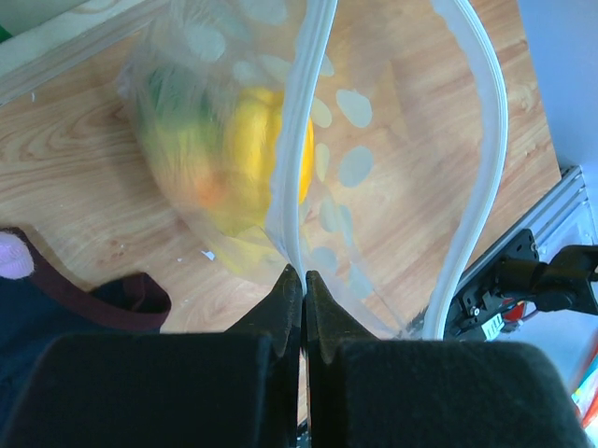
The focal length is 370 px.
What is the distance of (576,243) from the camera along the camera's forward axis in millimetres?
713

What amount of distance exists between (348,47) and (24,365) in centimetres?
43.8

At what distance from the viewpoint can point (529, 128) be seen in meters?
0.616

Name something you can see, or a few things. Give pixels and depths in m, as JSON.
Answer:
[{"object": "zip-top bag", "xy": [355, 166], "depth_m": 0.440}]

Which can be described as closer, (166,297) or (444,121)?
(166,297)

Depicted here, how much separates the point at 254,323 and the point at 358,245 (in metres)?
0.369

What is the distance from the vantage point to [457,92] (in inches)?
20.57

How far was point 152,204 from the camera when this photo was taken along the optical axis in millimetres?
330

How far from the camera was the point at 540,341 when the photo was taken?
0.665 m

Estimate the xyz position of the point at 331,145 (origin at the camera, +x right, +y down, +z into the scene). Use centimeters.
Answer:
(3.0, -9.5, 42.1)

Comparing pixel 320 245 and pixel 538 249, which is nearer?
pixel 320 245

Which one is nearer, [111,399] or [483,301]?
[111,399]

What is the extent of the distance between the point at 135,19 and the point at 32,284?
0.728 feet

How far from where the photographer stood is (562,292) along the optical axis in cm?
46.1

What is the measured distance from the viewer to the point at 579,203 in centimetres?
71.3

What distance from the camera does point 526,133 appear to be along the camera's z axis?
612mm

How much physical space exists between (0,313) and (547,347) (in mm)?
810

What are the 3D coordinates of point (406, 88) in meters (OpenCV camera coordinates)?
(0.133, -0.182, 0.475)
